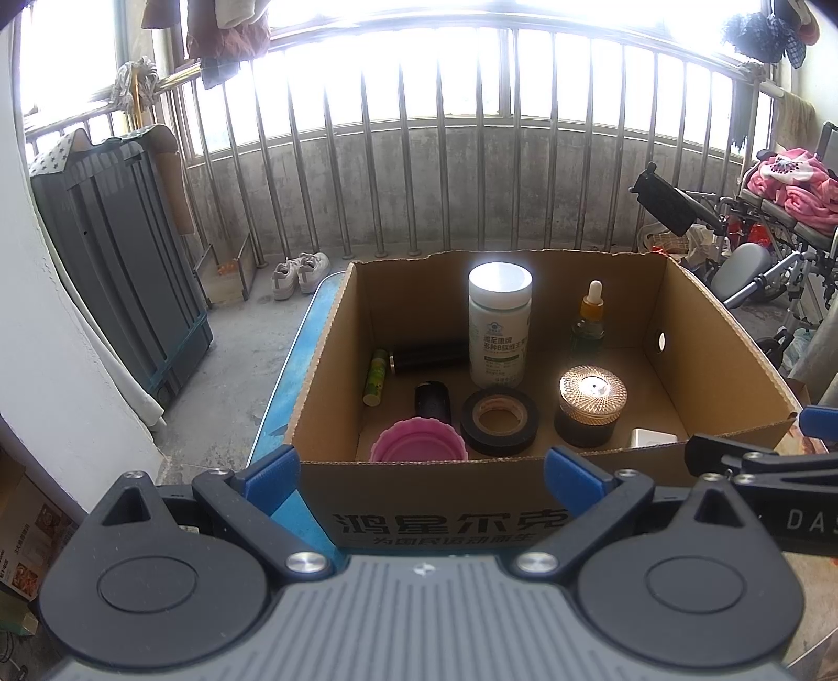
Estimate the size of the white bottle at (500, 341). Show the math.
Actual size ≈ 11.0 cm
Opposite edges: (500, 262), (500, 384)
Size in the image = 384 - 262 = 122 px
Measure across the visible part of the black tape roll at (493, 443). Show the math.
Actual size ≈ 6.6 cm
Opposite edges: (460, 421), (538, 421)
Size in the image = 538 - 460 = 78 px
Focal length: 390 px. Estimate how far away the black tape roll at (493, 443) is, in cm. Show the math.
Depth = focal length × actual size / size in the image = 390 × 6.6 / 78 = 33.0 cm
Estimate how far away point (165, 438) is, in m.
0.957
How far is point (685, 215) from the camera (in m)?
0.894
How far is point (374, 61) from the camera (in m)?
1.190
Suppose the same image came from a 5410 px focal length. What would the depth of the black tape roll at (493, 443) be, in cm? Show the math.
Depth = focal length × actual size / size in the image = 5410 × 6.6 / 78 = 457.8 cm
